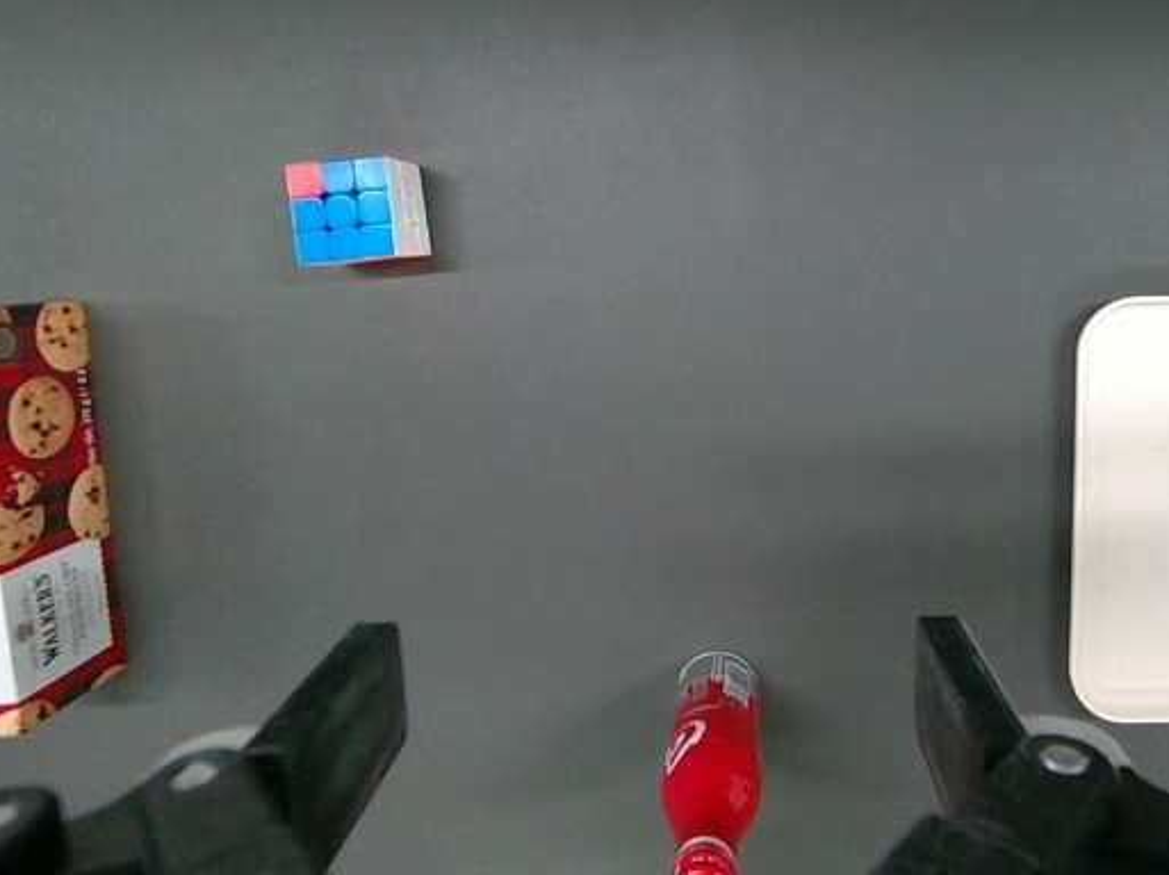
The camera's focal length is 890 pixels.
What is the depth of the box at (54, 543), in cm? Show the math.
Actual span ≈ 23.3 cm
Edges: (54, 301), (54, 712)
Apparent span = 712 - 301 = 411 px
Depth = focal length * actual span / apparent span = 890 * 23.3 / 411 = 50.5 cm
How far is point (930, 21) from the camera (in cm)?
51.8
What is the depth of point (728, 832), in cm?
40.6
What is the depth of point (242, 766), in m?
0.107
